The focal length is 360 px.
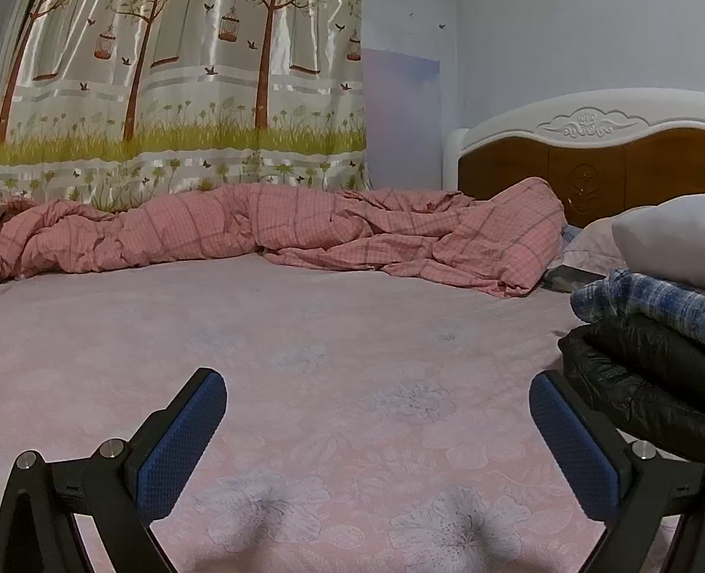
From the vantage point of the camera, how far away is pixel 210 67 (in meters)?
0.978

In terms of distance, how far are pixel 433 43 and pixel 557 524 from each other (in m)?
1.817

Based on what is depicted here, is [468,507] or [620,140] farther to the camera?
[620,140]

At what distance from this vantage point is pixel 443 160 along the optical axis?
1.539 meters

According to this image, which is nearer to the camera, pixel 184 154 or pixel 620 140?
pixel 620 140

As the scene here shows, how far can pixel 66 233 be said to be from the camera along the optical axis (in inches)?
29.97

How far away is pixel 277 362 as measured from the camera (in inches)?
15.52

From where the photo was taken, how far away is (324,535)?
16.8 cm

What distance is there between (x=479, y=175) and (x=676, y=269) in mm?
1252

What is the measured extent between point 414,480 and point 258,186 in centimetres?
95.6

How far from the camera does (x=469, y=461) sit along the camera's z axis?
225 mm

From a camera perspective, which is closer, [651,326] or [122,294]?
[651,326]

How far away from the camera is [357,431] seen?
0.273 metres

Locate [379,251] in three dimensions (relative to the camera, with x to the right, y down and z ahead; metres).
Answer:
(0.061, -0.080, 0.805)

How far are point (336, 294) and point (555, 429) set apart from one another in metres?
0.571

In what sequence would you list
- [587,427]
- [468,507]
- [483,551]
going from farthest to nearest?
[468,507]
[483,551]
[587,427]

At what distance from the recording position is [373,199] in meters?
1.007

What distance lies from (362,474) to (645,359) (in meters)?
0.242

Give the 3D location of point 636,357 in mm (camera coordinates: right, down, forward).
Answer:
(235, 64, 226)

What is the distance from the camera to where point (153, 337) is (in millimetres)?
438

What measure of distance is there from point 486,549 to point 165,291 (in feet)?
2.247

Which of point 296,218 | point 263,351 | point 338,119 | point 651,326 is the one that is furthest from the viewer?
point 338,119

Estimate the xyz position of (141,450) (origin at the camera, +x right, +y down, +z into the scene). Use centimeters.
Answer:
(-4.9, 3.8, 6.6)
